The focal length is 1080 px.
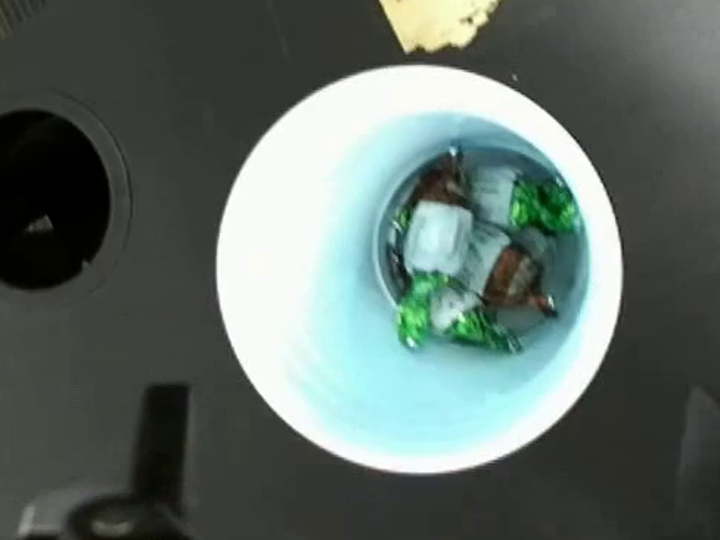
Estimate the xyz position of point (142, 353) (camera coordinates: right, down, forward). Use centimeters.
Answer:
(-8.4, 3.2, 41.0)

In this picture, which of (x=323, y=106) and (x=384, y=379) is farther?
(x=384, y=379)

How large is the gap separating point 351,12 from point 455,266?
10.1 centimetres

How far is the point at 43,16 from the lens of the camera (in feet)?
1.34

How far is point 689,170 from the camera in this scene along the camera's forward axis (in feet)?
1.16

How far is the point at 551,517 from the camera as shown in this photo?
373 millimetres

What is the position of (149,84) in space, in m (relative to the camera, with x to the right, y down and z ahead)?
(-0.079, -0.069, 0.400)

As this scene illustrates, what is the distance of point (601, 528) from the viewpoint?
369 mm

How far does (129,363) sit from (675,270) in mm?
199

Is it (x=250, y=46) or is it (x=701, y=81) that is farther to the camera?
(x=250, y=46)

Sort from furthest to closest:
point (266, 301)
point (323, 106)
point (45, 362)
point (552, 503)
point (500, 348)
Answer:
point (45, 362), point (552, 503), point (500, 348), point (266, 301), point (323, 106)

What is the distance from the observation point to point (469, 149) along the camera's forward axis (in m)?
0.35

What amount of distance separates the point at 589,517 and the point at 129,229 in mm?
195

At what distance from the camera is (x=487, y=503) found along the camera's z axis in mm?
379

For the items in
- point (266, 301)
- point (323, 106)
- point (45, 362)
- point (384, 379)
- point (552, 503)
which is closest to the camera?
point (323, 106)

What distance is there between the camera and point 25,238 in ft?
1.40

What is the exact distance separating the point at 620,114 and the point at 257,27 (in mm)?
128

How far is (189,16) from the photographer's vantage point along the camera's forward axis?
1.293 feet

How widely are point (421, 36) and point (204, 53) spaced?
3.13 inches

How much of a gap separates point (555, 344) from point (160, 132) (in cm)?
17.4

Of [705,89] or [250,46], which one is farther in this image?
[250,46]

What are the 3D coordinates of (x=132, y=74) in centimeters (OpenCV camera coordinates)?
(-8.6, -7.3, 40.2)

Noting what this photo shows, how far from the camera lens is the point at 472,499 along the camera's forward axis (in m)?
0.38
